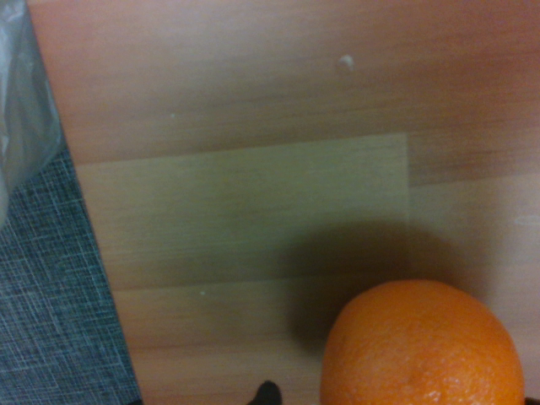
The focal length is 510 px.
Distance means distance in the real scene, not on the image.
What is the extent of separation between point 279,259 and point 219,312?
1.08 inches

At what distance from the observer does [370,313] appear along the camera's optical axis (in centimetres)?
13.2

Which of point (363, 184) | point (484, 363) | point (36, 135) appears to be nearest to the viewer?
point (484, 363)

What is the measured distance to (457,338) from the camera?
0.395ft

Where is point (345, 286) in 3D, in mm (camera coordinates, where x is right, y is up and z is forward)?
(23, -25, 157)

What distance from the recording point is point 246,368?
171mm

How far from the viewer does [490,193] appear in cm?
14.2

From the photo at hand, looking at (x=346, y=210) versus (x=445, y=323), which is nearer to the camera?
(x=445, y=323)

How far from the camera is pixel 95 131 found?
0.469ft

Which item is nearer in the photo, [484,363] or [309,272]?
[484,363]

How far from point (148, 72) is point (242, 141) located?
3.1 cm

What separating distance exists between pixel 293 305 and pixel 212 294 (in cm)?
2.6

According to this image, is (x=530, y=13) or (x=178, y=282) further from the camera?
(x=178, y=282)

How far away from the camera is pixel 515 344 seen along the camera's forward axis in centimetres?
16.0

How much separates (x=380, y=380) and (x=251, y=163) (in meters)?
0.065

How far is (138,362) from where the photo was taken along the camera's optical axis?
17.3cm

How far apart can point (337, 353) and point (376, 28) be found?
3.27 inches

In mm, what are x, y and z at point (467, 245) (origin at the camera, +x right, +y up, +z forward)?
(57, -12, 149)

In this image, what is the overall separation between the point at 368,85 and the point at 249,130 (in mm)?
34

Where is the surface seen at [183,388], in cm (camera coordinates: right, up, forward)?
(-3.0, -6.3, 17.6)

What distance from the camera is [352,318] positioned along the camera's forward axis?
13.5 centimetres

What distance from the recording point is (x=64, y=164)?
667 mm

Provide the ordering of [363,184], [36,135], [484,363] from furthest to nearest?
[36,135] > [363,184] > [484,363]
